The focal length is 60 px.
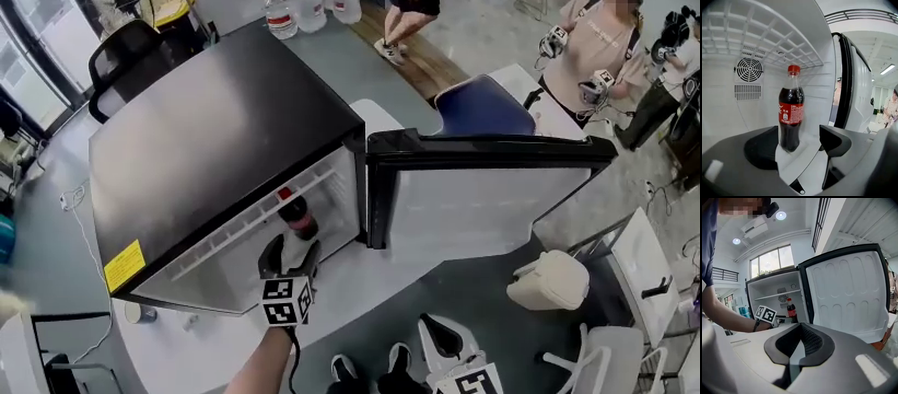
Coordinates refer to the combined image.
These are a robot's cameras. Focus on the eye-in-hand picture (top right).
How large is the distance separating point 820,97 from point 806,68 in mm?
123

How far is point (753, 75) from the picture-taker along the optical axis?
0.500 ft

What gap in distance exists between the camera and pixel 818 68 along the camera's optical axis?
0.603 ft

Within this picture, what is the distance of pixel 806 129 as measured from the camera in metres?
0.234

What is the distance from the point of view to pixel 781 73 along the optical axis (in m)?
0.244

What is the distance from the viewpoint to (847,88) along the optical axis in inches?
5.83

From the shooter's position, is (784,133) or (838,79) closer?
(784,133)

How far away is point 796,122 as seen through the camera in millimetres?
122

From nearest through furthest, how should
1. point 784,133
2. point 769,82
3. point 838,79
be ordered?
point 784,133
point 838,79
point 769,82

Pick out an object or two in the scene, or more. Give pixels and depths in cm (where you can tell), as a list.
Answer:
- bottle [791, 110]: 11.6 cm
- wire shelf [772, 42]

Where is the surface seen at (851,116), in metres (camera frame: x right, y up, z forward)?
(0.177, -0.064, 0.154)

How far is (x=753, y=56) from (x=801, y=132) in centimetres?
34.9

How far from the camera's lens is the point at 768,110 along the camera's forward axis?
0.735 feet

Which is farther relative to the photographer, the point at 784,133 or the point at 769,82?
the point at 769,82

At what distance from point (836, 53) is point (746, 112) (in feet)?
1.211

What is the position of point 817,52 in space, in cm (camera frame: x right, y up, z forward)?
(6.5, 17.0, 17.9)

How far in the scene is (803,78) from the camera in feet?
0.739

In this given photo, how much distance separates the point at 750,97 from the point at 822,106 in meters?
0.249
